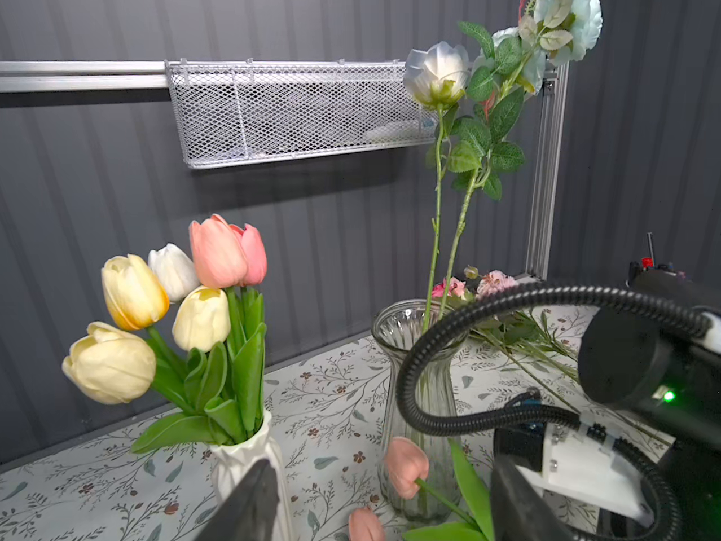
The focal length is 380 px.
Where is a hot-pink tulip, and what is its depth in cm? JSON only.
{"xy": [219, 257], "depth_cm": 24.7}
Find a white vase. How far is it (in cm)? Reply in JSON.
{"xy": [234, 457], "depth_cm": 29.9}
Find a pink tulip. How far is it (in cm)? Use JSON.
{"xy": [365, 527], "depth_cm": 37.3}
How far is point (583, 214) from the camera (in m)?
0.870
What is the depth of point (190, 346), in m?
0.248
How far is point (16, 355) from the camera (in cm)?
50.4
